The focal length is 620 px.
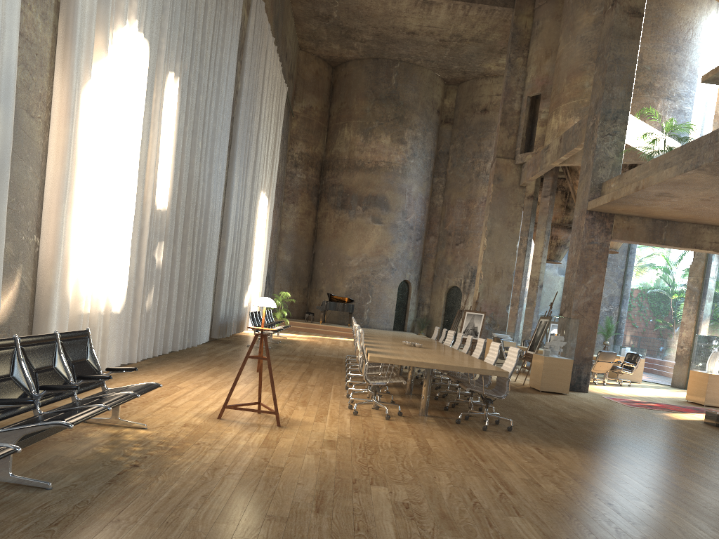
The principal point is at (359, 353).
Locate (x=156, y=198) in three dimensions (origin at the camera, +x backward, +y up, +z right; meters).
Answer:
(-9.19, 2.29, -3.02)

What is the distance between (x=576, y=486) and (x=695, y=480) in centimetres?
163

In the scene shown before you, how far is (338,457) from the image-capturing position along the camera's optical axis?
5280 mm

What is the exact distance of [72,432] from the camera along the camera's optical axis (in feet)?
16.7

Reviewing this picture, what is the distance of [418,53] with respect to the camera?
24.8 meters

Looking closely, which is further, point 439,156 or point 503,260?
point 439,156

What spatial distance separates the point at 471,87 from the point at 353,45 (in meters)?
5.55

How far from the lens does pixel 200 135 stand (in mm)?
11275

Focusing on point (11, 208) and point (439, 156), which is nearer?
point (11, 208)

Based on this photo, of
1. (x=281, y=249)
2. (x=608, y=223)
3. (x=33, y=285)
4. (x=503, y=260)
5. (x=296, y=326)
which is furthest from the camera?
(x=281, y=249)

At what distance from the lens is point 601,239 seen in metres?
13.1

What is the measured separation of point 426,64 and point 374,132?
139 inches

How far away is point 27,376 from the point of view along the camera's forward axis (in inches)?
167

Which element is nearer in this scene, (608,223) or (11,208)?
(11,208)

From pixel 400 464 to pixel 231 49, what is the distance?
35.4 feet

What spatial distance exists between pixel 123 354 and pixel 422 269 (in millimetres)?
20986

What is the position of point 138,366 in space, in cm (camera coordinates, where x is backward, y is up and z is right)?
(-929, -21, -332)

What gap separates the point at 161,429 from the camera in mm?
5530

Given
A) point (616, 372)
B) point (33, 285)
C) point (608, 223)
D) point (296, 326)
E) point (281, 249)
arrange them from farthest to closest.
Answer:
point (281, 249)
point (296, 326)
point (616, 372)
point (608, 223)
point (33, 285)

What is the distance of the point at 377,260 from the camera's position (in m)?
26.4

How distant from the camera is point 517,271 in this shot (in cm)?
2112

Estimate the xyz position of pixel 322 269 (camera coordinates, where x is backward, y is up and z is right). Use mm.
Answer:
(-27191, 3661, -1624)

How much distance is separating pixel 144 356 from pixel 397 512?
6.66m
